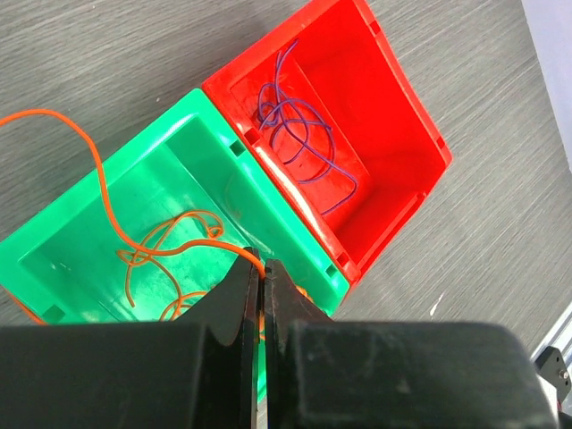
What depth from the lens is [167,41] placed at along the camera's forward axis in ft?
0.825

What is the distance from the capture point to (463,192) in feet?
1.317

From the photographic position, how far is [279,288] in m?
0.102

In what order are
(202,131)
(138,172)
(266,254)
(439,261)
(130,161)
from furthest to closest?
(439,261) → (266,254) → (138,172) → (202,131) → (130,161)

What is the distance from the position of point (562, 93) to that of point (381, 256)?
334 mm

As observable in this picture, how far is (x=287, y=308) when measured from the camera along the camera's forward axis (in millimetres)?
88

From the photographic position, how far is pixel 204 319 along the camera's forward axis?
0.080m

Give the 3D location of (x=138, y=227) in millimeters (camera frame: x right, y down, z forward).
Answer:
(-95, 8, 244)

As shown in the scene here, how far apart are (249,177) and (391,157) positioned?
14.6cm

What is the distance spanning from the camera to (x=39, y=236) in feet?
0.495

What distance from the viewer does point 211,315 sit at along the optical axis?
0.083 metres

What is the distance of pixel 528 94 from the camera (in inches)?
17.79

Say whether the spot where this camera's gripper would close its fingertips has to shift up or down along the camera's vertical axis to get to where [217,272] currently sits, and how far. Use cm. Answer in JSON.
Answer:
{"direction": "down", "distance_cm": 2.2}

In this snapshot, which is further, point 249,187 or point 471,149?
point 471,149

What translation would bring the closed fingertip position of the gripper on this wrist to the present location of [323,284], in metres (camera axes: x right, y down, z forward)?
(0.032, 0.024, 0.085)

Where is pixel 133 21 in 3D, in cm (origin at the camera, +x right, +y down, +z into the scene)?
(-9.7, -12.3, 24.1)

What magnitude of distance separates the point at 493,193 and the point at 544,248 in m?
0.122

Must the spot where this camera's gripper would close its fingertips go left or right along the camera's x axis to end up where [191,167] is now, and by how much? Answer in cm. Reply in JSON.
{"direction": "left", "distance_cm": 5.2}

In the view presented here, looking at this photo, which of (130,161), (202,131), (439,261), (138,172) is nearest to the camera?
(130,161)

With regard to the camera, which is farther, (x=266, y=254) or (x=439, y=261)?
(x=439, y=261)

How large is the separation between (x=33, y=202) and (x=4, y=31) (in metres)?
0.096

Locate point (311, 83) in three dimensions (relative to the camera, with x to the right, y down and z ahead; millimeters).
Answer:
(20, -102, 303)

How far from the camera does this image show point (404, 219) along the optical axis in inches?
12.05

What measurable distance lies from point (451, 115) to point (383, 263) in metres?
0.165

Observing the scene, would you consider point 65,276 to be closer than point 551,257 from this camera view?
Yes

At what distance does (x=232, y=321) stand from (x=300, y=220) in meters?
0.140

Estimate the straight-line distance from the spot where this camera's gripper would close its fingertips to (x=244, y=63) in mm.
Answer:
107
